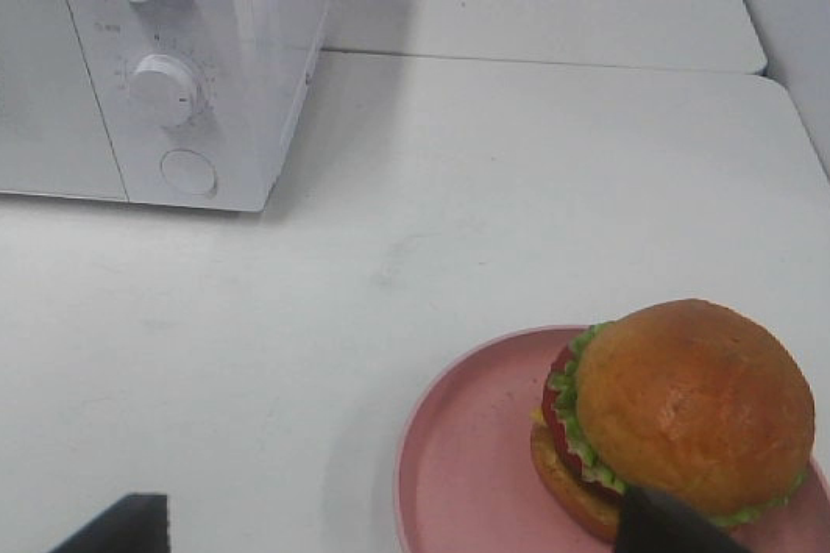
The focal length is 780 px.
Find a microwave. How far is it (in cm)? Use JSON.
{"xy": [164, 102], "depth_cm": 44.6}
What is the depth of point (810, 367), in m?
0.465
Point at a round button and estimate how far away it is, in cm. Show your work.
Location: (189, 171)
Opposite edges: (163, 173), (216, 173)
Size in the image = 216 − 163 = 53 px
True size ≈ 3.5 cm
Distance from the camera = focal length × true size / size in the image = 780 × 3.5 / 53 = 51.5 cm
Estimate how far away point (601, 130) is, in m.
0.626
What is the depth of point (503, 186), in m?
0.575
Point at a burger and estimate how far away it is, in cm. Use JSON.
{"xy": [681, 399], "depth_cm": 30.2}
